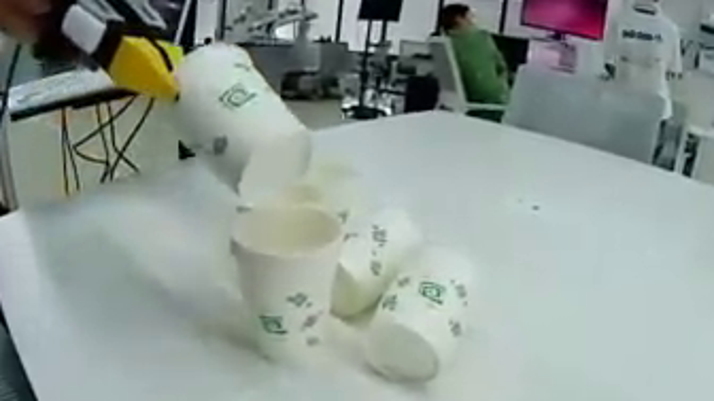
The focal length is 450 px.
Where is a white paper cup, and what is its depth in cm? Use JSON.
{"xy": [285, 283], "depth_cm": 25.6}
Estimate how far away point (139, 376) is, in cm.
23.8
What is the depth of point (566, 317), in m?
0.376
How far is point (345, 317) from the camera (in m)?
0.341
